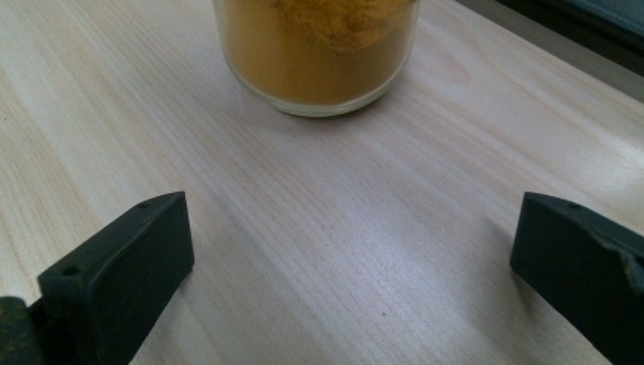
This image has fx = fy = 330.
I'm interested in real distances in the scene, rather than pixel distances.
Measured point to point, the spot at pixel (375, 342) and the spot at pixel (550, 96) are 140 mm apart.
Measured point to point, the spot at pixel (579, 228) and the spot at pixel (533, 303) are 57 mm apart.
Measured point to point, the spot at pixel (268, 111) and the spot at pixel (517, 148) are 112 mm apart.
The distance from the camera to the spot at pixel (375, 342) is 109 mm.
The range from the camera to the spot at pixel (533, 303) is 114 mm.
